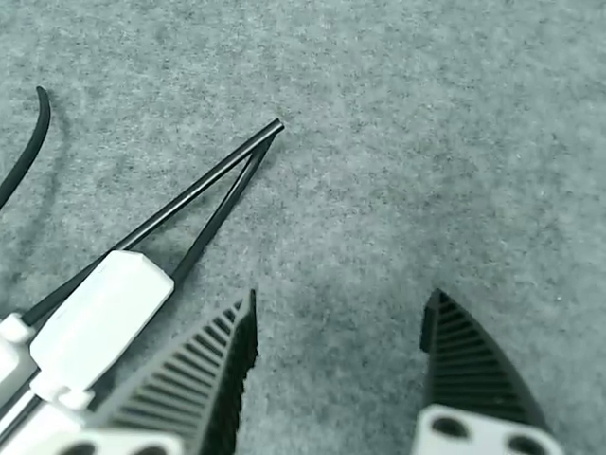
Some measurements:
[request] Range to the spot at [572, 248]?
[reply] 18 centimetres from the camera.
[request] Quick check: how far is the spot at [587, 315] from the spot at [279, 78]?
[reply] Around 16 centimetres, point to point.
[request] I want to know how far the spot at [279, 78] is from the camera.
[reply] It's roughly 19 centimetres from the lens.
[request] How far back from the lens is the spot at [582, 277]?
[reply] The camera is 17 centimetres from the spot at [582, 277].
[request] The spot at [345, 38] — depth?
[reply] Estimated at 19 centimetres.
